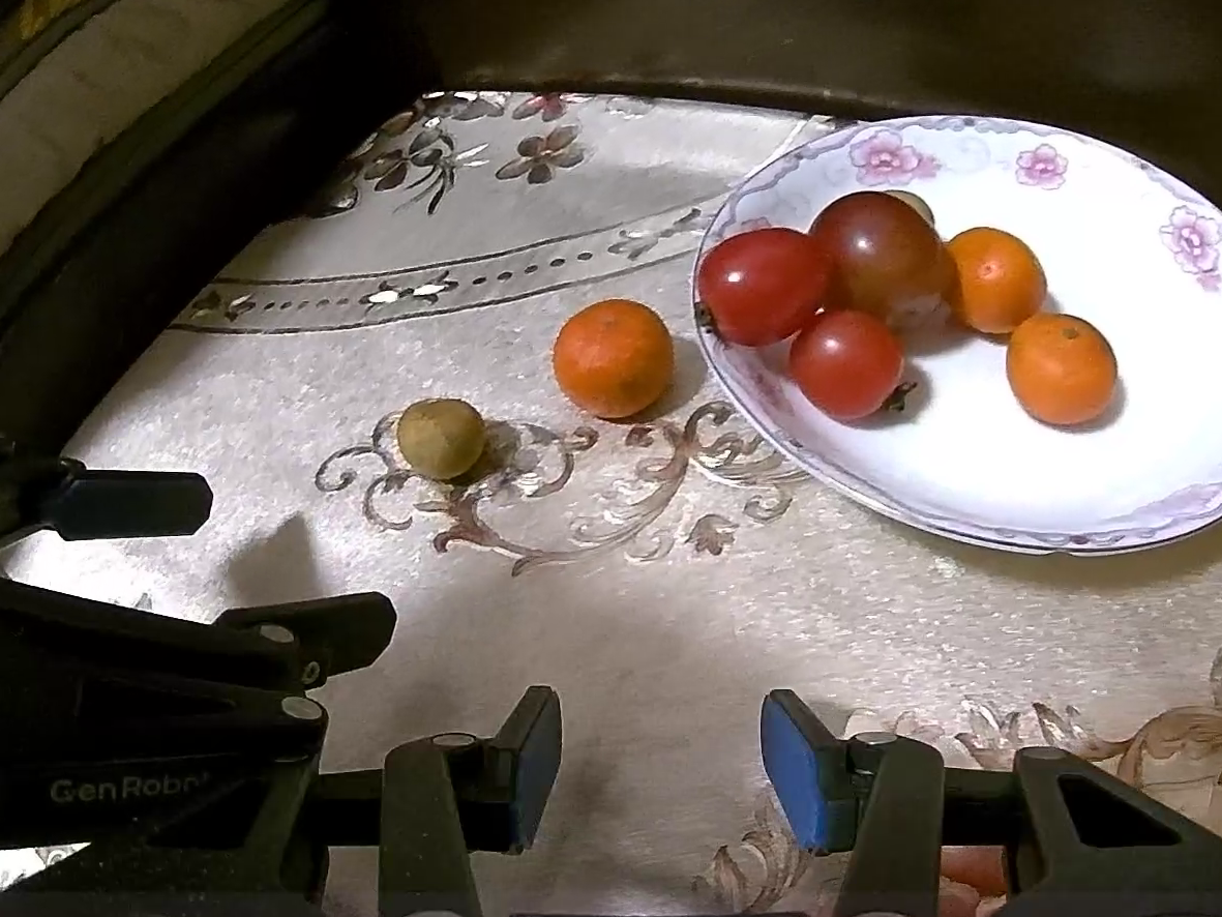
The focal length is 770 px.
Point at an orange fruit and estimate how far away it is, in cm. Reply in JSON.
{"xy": [615, 353], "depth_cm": 20.9}
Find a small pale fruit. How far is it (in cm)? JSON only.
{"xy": [442, 433], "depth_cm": 20.9}
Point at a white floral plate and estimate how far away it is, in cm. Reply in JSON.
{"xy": [1137, 256], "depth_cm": 20.9}
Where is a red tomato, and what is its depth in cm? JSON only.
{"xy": [764, 284], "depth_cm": 17.9}
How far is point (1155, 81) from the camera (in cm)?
20.5
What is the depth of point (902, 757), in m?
0.09
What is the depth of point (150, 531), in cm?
17.9
